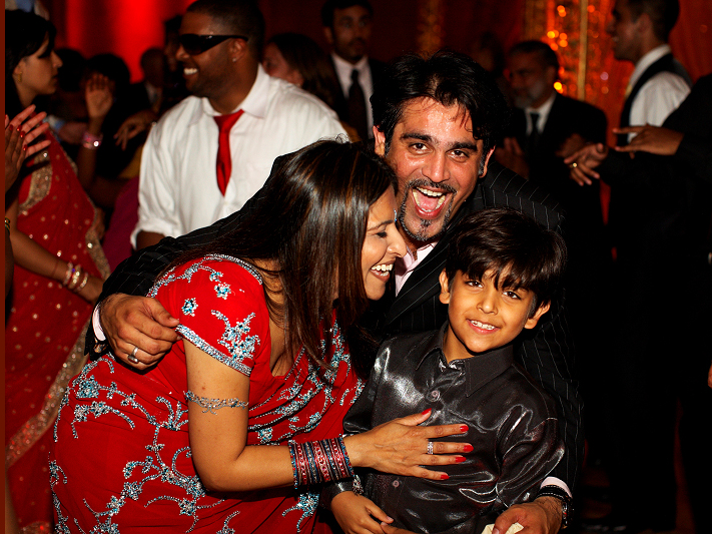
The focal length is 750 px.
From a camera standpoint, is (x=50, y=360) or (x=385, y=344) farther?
(x=50, y=360)

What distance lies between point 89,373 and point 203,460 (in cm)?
40

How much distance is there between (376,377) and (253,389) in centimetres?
33

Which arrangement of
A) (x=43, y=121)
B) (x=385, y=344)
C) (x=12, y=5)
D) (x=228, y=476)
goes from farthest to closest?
(x=12, y=5)
(x=43, y=121)
(x=385, y=344)
(x=228, y=476)

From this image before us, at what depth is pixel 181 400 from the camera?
1634mm

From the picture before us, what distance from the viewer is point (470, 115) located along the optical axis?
198 cm

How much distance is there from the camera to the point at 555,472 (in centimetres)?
162

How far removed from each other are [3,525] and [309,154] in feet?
3.57

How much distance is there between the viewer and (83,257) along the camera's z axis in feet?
9.88

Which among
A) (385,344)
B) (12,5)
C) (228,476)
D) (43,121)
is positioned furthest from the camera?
(12,5)

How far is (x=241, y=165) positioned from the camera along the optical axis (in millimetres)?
3162

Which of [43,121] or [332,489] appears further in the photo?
[43,121]

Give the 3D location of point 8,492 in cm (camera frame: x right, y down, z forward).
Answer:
(-83, 54, 179)

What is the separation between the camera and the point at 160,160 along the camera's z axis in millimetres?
3300

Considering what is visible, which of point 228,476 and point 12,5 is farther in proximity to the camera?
point 12,5

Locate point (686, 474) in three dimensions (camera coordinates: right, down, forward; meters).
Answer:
(1.35, 0.85, 3.06)

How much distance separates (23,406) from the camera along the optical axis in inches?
110

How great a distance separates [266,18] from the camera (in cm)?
819

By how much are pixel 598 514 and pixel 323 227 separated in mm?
2238

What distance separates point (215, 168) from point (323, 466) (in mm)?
1888

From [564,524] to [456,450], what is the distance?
28 centimetres

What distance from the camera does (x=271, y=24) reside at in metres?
8.25

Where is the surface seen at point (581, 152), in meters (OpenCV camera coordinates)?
(0.94, -0.48, 3.11)
